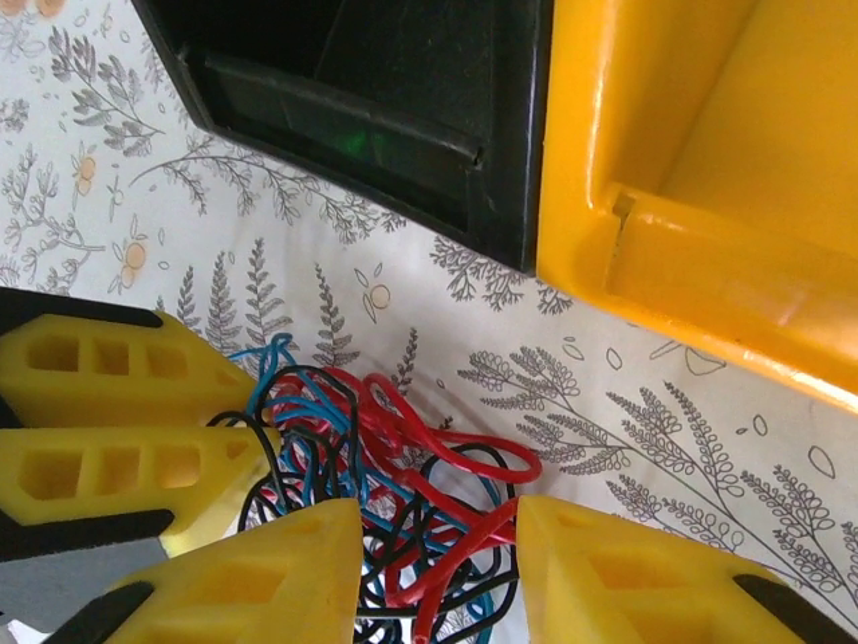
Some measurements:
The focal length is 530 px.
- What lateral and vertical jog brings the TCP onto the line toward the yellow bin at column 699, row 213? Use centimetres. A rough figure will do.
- right by 4cm and up by 5cm
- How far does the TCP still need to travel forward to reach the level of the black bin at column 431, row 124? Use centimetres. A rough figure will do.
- 5cm
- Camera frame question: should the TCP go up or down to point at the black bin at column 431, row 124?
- up
